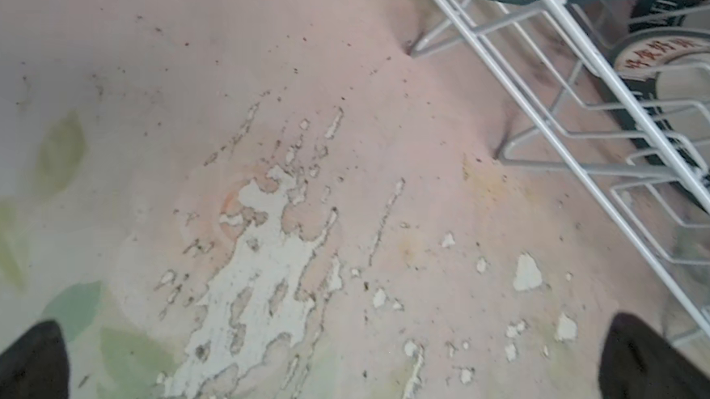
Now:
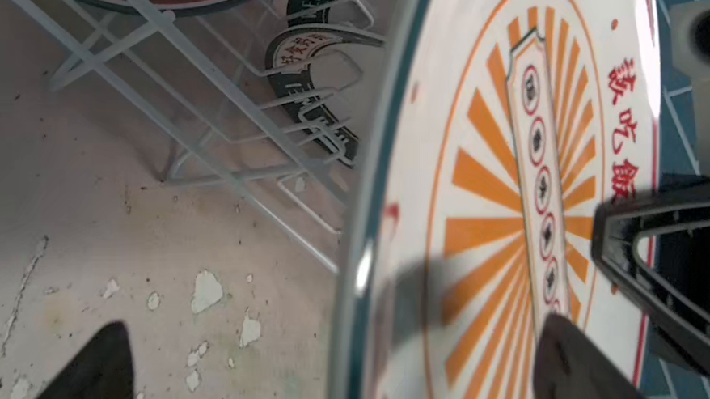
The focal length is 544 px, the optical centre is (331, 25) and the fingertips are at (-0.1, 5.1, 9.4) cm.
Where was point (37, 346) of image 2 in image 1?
[393, 267]
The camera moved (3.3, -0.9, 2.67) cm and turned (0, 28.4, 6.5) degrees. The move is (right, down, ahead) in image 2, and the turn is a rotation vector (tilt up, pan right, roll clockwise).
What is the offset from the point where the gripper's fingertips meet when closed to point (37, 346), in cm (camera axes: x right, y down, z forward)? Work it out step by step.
In image 1: (393, 267)
Lens distortion: small
With the camera's turn undone = (393, 267) rotated by (0, -28.4, -6.5) degrees = (143, 288)
Shift in x = 143 - 37 = 106 px
Pixels from centre = 143 - 331 = -188 px
Depth = (focal length × move right - pixels from centre × move ahead) / shift = (544 × 3.3 - (-188) × 2.67) / 106 = (1795.2 - (-501.96)) / 106 = 2297.16 / 106 = 21.7 cm
Right of the camera ≈ -11.7 cm
Down from the camera ≈ 11.9 cm
Offset = (right, down, depth) - fingertips = (-11.7, 11.9, 21.7) - (-0.1, 5.1, 9.4) = (-11.6, 6.8, 12.3) cm
Would closing now pinch that exact spot? no
